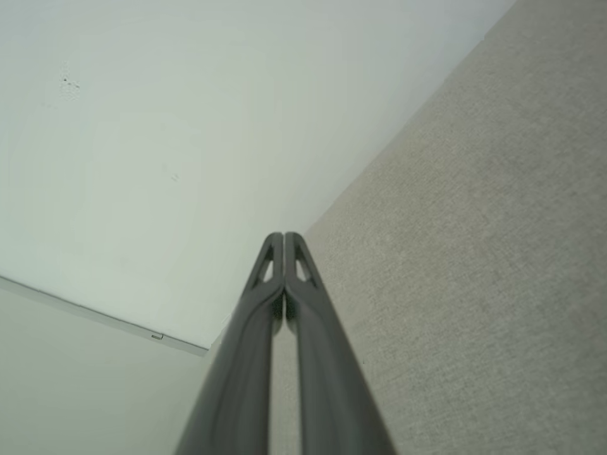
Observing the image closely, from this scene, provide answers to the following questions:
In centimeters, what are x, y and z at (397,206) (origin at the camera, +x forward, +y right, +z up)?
(31.8, 9.4, 2.2)

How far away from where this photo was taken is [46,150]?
0.650 metres

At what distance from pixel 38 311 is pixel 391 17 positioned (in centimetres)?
127.9

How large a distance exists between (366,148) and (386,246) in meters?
0.367

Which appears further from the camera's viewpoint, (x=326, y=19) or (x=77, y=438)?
(x=77, y=438)

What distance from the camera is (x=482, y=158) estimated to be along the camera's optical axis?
0.251 metres

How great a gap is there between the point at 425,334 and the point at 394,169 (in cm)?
20.2

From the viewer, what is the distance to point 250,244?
0.787 meters

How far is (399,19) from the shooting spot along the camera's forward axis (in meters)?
0.491

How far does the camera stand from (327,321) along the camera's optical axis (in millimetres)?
71

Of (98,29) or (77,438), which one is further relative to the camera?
(77,438)

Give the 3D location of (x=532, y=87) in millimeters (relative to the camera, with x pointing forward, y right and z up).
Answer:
(242, 175, 108)

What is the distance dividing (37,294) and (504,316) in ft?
4.292

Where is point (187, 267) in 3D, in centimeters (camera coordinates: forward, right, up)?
(85.0, -32.8, -11.3)

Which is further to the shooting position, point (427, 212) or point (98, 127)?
point (98, 127)

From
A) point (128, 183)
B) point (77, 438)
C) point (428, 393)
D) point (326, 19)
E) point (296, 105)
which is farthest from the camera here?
point (77, 438)

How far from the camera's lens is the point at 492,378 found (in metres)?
0.176

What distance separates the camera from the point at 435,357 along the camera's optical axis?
0.208 m

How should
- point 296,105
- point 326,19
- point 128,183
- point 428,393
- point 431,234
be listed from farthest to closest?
point 128,183 → point 296,105 → point 326,19 → point 431,234 → point 428,393

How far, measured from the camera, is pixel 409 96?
560mm

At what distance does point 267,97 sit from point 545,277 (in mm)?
516

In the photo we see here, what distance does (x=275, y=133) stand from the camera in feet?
1.994

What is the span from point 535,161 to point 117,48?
2.117 feet
